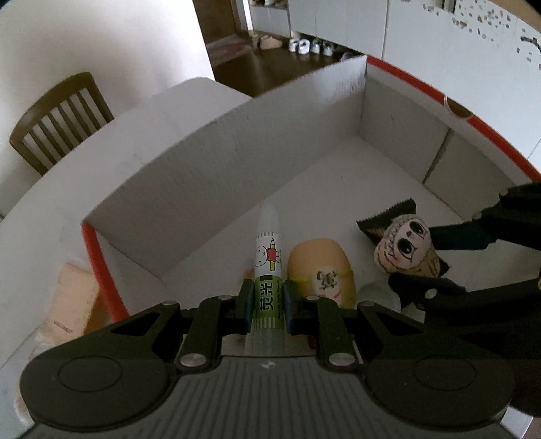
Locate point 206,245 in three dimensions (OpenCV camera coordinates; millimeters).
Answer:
(-57, 19, 232)

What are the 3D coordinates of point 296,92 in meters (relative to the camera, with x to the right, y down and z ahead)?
(0.023, -0.107, 0.186)

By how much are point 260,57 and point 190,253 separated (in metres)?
2.307

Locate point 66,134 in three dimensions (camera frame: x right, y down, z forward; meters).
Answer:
(-0.845, -0.378, 0.763)

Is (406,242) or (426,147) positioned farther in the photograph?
(426,147)

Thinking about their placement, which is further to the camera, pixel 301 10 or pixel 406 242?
pixel 301 10

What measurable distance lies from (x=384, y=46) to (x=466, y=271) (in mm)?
1799

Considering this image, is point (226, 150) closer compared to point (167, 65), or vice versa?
point (226, 150)

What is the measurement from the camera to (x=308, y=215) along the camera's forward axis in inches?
9.18

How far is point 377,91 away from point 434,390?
251mm

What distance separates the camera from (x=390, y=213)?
0.631ft

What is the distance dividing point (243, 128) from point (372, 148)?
164 mm

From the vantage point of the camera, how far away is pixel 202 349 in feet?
0.212

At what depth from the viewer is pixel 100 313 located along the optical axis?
199 mm

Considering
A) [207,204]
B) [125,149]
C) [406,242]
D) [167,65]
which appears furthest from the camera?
[167,65]

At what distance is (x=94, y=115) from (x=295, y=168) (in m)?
0.978

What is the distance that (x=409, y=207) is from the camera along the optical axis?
189mm

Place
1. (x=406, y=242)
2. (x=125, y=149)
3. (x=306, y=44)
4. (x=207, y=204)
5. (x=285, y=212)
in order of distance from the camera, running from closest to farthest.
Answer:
(x=406, y=242) < (x=207, y=204) < (x=285, y=212) < (x=125, y=149) < (x=306, y=44)

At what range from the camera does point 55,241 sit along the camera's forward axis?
26.1cm

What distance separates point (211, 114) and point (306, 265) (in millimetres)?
277

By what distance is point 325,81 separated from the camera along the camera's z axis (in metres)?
0.194

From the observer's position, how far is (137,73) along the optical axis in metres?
0.832

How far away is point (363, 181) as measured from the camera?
0.245m
